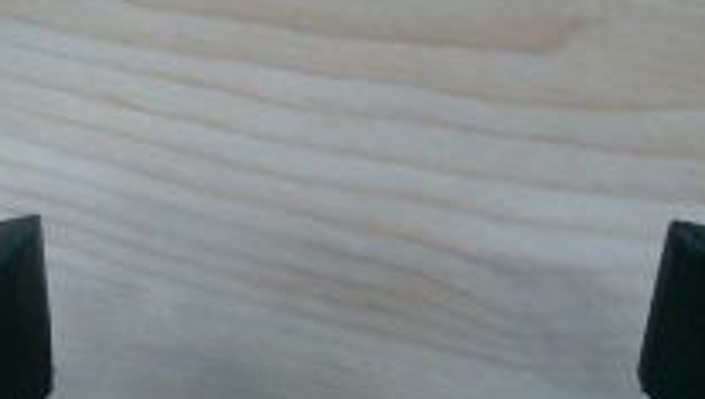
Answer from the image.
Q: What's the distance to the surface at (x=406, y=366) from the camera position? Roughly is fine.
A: approx. 12 cm
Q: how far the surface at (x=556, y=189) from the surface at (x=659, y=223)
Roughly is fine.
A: approx. 2 cm
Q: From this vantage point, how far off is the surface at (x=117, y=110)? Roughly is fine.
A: approx. 15 cm
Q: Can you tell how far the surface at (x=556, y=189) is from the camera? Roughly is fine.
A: approx. 14 cm
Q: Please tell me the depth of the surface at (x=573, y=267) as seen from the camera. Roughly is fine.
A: approx. 13 cm
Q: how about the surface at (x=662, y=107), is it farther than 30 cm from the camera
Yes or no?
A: no
